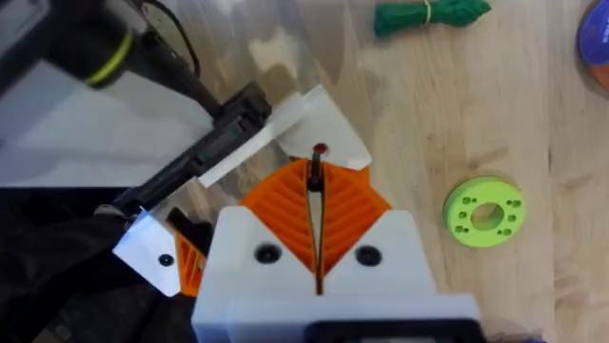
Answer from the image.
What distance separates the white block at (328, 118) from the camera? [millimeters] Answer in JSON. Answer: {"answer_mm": 204}
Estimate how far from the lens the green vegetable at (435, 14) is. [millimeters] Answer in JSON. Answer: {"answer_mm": 326}
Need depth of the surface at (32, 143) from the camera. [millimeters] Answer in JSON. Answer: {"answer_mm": 118}
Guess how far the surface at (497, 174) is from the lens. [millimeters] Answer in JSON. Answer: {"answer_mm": 408}
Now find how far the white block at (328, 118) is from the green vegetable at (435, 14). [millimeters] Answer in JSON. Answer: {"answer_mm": 198}
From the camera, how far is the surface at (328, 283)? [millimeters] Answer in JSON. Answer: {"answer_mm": 103}
